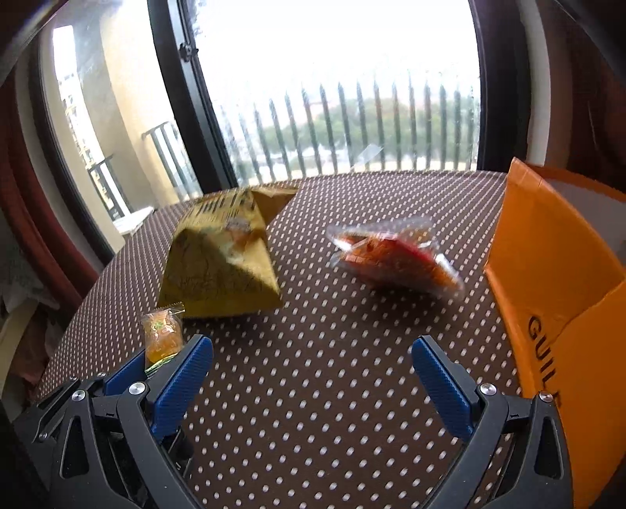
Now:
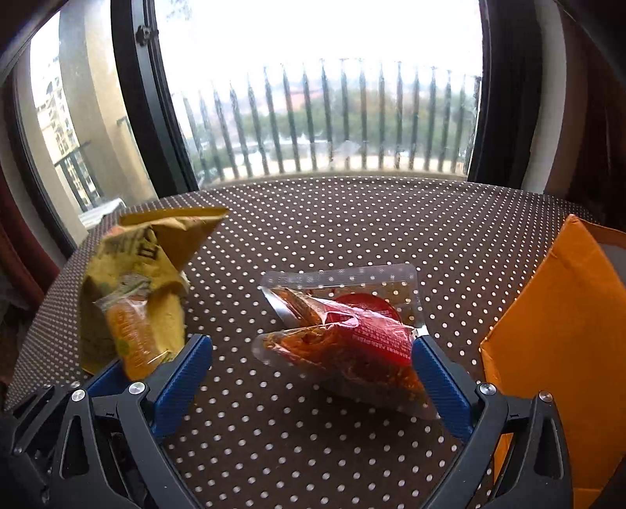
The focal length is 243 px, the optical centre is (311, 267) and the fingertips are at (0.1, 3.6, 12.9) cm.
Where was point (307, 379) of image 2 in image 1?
[366, 288]
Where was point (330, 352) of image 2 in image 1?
[383, 254]
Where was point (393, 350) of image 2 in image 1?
[422, 252]
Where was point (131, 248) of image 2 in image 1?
[232, 202]
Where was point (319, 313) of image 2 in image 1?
[373, 236]
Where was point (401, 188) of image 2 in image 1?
[418, 176]
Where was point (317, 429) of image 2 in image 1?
[378, 318]
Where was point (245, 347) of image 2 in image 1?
[318, 274]
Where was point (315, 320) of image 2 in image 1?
[372, 238]
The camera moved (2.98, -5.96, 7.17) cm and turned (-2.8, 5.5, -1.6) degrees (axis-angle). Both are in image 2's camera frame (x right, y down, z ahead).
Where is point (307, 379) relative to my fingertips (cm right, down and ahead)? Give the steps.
In image 1: (366, 288)
Lens distortion: too large to triangulate
Depth by eye ≈ 13.8 cm
Right of the camera ≈ -0.3 cm
Down from the camera ≈ 6.8 cm
From the fingertips = (right, down, depth) - fingertips = (-0.3, 6.8, 13.8) - (0.1, 3.6, 12.9) = (-0.4, 3.2, 0.9) cm
Between the fingers? no
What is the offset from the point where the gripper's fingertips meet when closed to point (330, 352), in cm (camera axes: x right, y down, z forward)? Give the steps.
In image 1: (383, 254)
Lens distortion: small
With the camera's turn undone = (383, 254) rotated by (2.8, -5.5, 1.6) degrees = (359, 244)
Disparity in y = 244 - 352 = -108 px
Pixels from centre = 244 - 267 = -23 px
Depth = (focal length × move down - pixels from centre × move ahead) / disparity = (243 × (-5.96) - (-23) × 7.17) / (-108) = (-1448.28 - (-164.91)) / (-108) = -1283.37 / (-108) = 11.9 cm
Right of the camera = (x - centre x) × depth / focal length = (330 - 311) × 11.9 / 243 = 0.9 cm
Down from the camera = (y - centre y) × depth / focal length = (352 - 267) × 11.9 / 243 = 4.2 cm
From the fingertips = (right, down, depth) - fingertips = (0.9, 4.2, 11.9) - (0.1, 3.6, 12.9) = (0.8, 0.6, -1.0) cm
Between the fingers? yes
